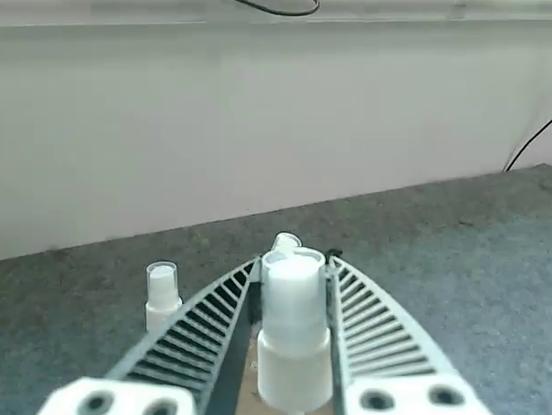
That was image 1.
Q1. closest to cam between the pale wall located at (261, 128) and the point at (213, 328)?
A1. Between the point at (213, 328) and the pale wall located at (261, 128), the nearer to the camera turns out to be the point at (213, 328).

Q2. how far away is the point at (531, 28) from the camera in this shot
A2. The depth at the point at (531, 28) is 50.9cm.

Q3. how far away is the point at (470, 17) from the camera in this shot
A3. The photo places the point at (470, 17) at a depth of 44.6cm.

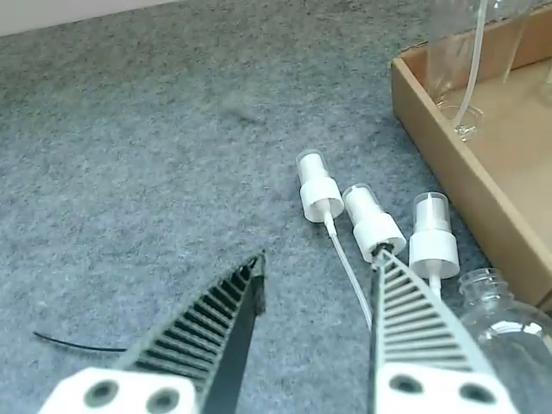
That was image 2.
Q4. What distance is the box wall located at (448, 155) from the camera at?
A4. In this image, the depth of the box wall located at (448, 155) is roughly 19.9cm.

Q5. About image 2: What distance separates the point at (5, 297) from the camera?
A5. Relative to the camera, the point at (5, 297) sits at a depth of 24.7cm.

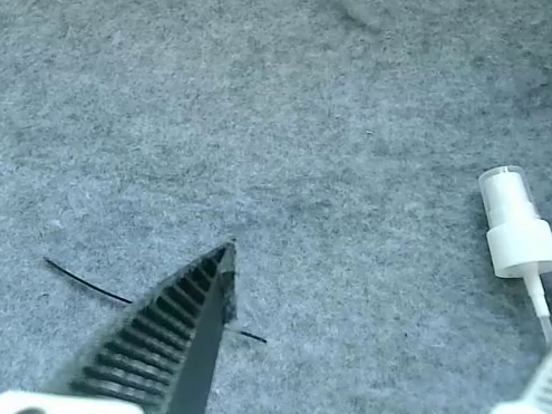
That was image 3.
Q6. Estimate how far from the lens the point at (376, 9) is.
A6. Seen from the camera, the point at (376, 9) lies at a depth of 26.0cm.

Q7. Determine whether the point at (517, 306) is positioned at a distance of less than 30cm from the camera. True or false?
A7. true

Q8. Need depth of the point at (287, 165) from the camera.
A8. The depth at the point at (287, 165) is 23.4cm.

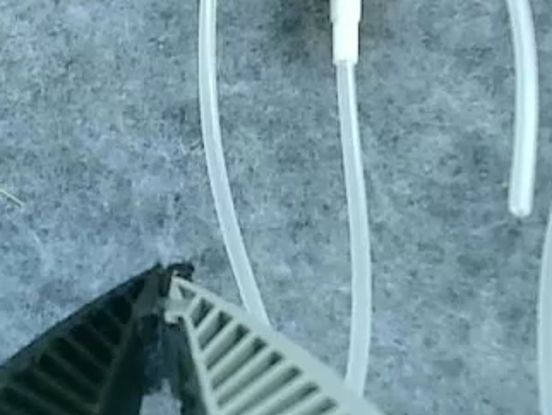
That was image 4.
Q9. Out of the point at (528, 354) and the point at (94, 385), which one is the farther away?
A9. Given the point at (528, 354) and the point at (94, 385), the farther one from the lens is the point at (528, 354).

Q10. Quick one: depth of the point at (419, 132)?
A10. The point at (419, 132) is at a depth of 14.4cm.

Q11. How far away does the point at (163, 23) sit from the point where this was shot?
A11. From the lens, the point at (163, 23) is about 14.5cm away.

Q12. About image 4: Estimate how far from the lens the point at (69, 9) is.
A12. The point at (69, 9) appears at a camera distance of 14.5cm.

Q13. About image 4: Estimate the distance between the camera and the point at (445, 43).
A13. Measured from the camera, the point at (445, 43) is 14.6cm away.

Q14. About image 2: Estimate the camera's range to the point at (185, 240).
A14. The distance between the lens and the point at (185, 240) is 24.2cm.

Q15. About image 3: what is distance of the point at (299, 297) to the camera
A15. The estimated depth of the point at (299, 297) from the camera is 21.3cm.

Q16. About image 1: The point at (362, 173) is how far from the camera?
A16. The point at (362, 173) sits 55.6cm from the camera.

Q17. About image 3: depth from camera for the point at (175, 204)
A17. The depth at the point at (175, 204) is 23.4cm.

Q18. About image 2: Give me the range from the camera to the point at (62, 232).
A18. The camera is separated from the point at (62, 232) by 26.7cm.

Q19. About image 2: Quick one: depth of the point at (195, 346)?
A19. The camera is separated from the point at (195, 346) by 9.0cm.

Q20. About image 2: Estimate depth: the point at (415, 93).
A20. The point at (415, 93) is at a depth of 21.5cm.

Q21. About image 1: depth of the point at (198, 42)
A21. From where the picture was taken, the point at (198, 42) is about 38.3cm away.

